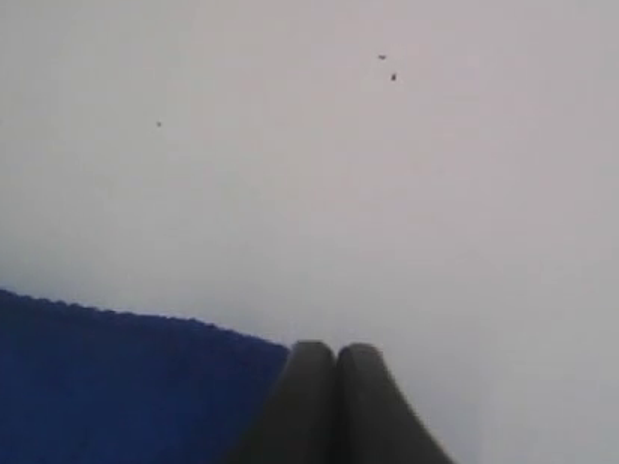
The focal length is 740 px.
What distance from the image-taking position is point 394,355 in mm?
162

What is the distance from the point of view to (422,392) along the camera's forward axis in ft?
0.520

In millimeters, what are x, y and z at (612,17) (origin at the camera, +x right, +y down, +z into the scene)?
(69, -49, 167)

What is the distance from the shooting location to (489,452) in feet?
0.498

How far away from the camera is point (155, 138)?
0.194 meters

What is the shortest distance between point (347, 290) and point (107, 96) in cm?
8.7

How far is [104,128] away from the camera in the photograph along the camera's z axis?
7.86 inches

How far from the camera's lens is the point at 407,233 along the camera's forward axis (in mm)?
168

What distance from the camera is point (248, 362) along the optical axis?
16.8 centimetres

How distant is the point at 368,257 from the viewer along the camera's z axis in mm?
170

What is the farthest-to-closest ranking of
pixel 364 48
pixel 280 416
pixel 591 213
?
1. pixel 364 48
2. pixel 591 213
3. pixel 280 416

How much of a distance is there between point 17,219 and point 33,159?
0.017 m

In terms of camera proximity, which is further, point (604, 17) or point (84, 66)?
point (84, 66)

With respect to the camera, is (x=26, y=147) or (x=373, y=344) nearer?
(x=373, y=344)

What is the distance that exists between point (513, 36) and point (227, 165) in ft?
0.250

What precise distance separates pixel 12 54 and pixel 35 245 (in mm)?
59

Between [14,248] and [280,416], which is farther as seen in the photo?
[14,248]

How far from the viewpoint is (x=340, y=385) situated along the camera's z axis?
0.101 m

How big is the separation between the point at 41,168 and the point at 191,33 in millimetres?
54

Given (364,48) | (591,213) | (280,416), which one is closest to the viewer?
(280,416)

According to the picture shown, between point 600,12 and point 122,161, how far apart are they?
4.86 inches

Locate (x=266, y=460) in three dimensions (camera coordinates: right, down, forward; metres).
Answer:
(-0.005, 0.025, 0.082)

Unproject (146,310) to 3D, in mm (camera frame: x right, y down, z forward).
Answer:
(-39, 19, 182)
